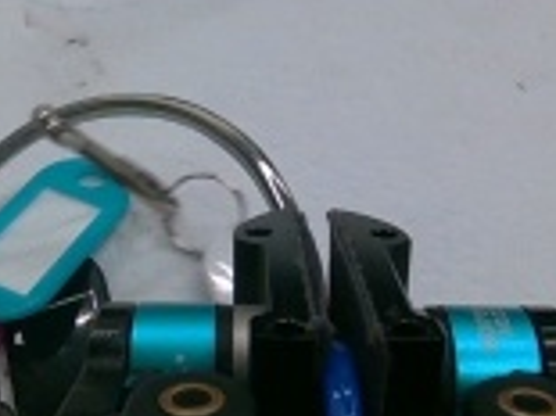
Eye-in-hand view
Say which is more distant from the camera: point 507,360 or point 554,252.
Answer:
Point 554,252.
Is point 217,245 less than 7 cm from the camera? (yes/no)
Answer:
No.
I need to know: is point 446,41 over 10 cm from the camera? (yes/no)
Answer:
Yes.
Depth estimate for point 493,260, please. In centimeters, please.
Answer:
17.0 cm.
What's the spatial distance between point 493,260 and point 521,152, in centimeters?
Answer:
3.2 cm.
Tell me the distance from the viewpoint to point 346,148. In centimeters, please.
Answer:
18.3 cm.
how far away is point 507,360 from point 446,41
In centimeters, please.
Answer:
13.8 cm.
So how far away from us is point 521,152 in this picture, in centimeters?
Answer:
18.7 cm.
